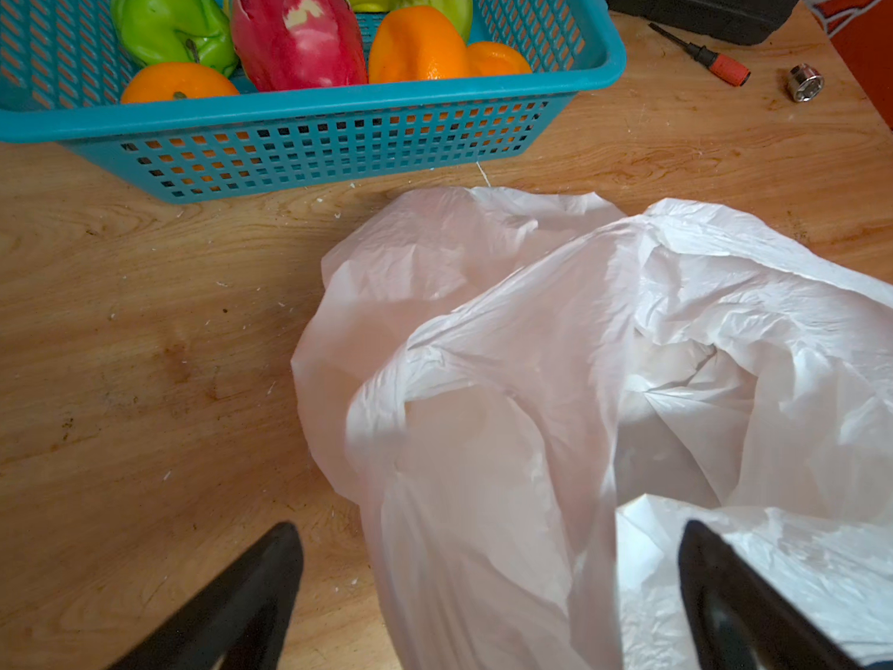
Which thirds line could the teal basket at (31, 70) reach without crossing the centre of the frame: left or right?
Left.

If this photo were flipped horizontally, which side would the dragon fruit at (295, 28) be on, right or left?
Right.

